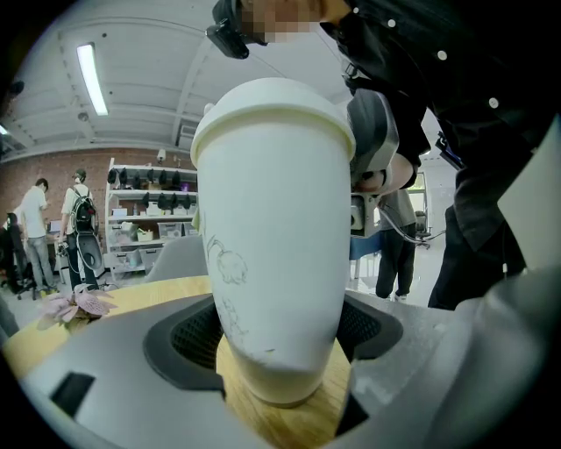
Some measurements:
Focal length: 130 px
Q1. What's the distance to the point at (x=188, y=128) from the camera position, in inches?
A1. 74.9

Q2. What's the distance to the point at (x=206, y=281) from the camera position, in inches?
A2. 11.9

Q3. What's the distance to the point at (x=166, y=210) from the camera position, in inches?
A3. 76.1

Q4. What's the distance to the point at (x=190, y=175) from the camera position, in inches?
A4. 88.9

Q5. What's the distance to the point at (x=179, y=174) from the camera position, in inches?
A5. 80.6

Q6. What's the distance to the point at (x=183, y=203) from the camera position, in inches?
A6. 83.6

